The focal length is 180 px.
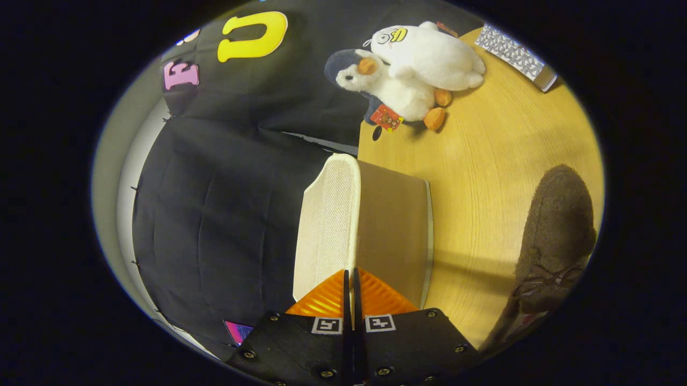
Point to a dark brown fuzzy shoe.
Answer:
(557, 235)

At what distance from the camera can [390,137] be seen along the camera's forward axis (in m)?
0.436

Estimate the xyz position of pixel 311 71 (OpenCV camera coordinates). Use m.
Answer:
(-0.135, -0.538, 0.461)

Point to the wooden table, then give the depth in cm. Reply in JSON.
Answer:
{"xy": [483, 161], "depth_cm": 18.5}

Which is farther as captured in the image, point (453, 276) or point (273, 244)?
point (273, 244)

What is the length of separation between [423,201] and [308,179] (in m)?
0.733

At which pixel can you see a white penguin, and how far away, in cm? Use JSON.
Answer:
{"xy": [392, 88], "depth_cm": 22.3}

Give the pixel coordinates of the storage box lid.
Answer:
[343, 225]

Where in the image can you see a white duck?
[429,53]

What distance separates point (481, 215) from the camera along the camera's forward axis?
0.606ft

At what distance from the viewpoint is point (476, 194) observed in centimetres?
19.5

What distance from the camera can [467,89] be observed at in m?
0.187

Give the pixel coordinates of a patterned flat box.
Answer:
(515, 53)

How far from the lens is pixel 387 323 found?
0.201 feet

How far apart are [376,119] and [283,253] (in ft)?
2.596

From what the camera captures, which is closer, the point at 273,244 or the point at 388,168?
the point at 388,168

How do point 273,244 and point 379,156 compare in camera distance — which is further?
point 273,244

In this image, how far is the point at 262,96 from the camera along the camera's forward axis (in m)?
0.596

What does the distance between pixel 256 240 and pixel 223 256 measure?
0.219 meters

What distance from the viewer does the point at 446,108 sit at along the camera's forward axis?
0.243 meters

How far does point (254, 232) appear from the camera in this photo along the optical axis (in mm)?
761

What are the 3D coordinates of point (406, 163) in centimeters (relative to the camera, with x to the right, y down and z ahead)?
(12.5, -9.2, 36.0)

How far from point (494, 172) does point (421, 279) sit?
7.99 inches
